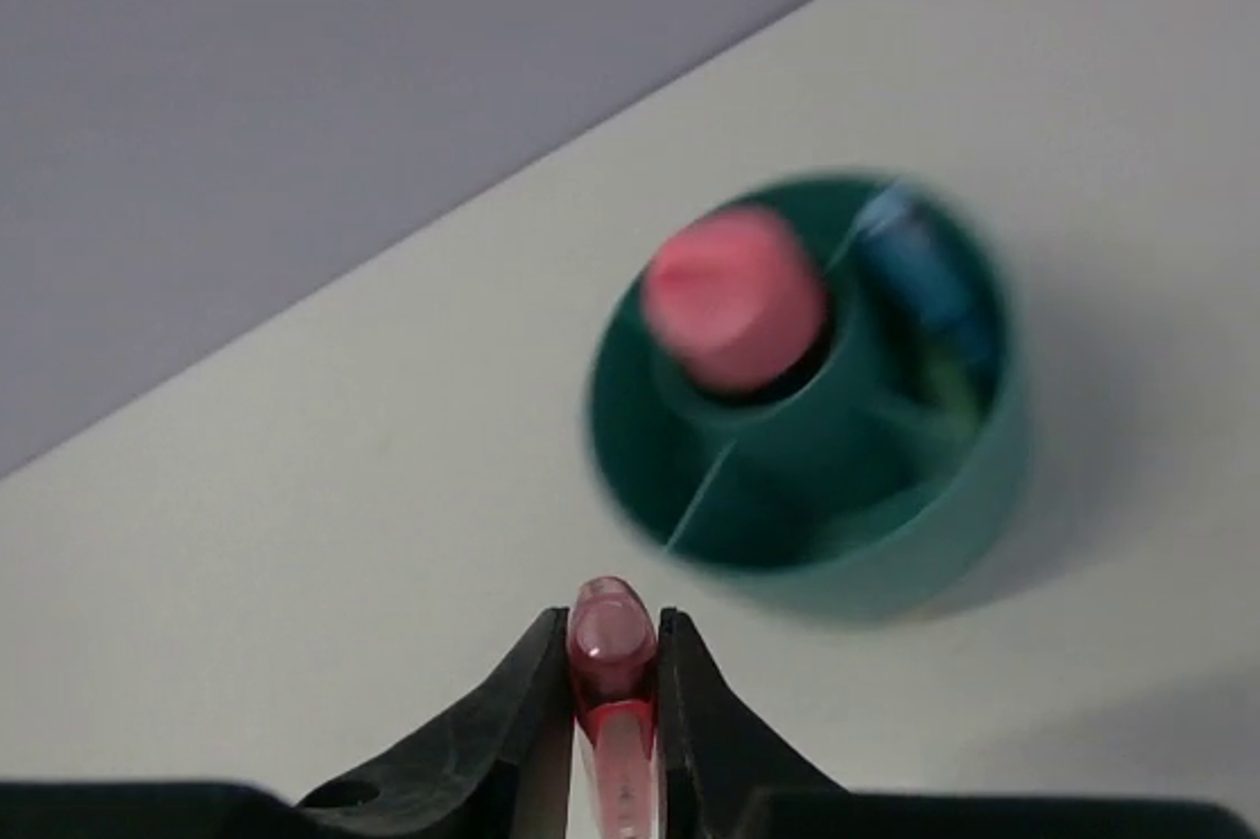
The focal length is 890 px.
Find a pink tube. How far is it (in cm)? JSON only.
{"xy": [738, 301], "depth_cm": 23.5}
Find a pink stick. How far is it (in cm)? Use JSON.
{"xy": [616, 693], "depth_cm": 13.1}
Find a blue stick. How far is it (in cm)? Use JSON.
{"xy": [915, 290], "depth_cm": 28.6}
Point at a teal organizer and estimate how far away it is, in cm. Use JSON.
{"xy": [973, 494], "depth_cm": 26.8}
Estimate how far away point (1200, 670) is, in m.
0.29
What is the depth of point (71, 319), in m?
0.58
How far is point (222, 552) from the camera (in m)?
0.55
